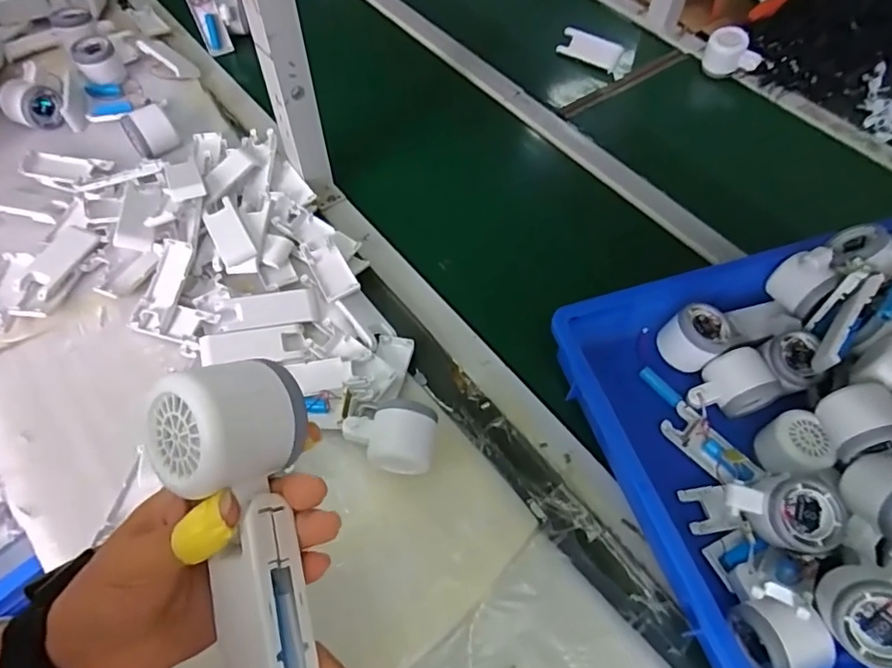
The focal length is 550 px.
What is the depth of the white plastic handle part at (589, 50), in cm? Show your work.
Opposite edges: (563, 32), (622, 55)
Actual size: about 10.4 cm
Apparent size = sqrt((622 - 563)^2 + (55 - 32)^2) = 63 px
Distance = focal length * actual size / apparent size = 550 * 10.4 / 63 = 90.8 cm
